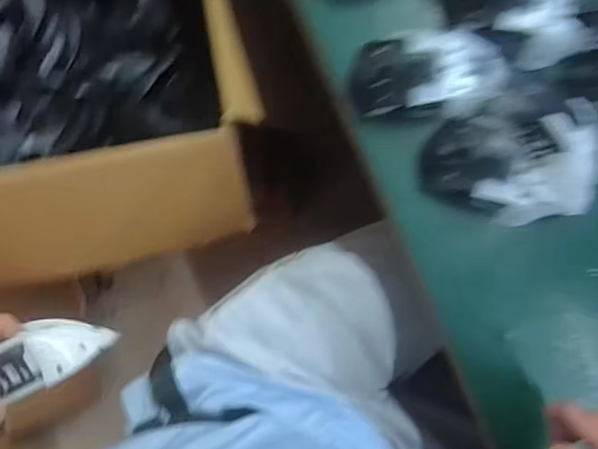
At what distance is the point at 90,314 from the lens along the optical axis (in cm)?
103.7

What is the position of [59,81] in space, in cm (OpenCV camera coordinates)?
(-30.8, -18.2, 62.7)

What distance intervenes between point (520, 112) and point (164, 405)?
384 mm

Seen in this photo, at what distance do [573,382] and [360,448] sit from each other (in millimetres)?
208

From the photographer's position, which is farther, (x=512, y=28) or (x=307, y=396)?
(x=307, y=396)

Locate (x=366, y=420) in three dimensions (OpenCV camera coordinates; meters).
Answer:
(0.062, 0.182, 0.430)

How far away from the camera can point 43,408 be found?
1023 millimetres

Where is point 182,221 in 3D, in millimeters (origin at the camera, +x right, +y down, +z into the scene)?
(-143, -2, 586)

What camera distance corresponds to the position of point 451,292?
1.347ft

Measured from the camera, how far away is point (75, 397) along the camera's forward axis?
1.032 meters

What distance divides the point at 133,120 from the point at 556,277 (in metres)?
0.533

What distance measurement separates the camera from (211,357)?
0.436 metres

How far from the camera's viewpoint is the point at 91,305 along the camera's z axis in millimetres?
1036

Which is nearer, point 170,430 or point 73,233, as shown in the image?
point 170,430

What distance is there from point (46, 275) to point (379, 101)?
0.464m

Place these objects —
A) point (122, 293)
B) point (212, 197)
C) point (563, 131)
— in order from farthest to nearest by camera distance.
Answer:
point (122, 293), point (212, 197), point (563, 131)

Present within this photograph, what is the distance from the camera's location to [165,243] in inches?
24.11

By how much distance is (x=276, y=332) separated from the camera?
446 mm

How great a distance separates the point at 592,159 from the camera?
0.356 metres

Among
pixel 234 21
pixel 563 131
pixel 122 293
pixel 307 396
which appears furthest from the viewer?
pixel 122 293

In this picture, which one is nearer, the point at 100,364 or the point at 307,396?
the point at 307,396

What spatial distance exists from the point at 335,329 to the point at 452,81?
0.765ft

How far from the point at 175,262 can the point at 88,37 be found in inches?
20.21
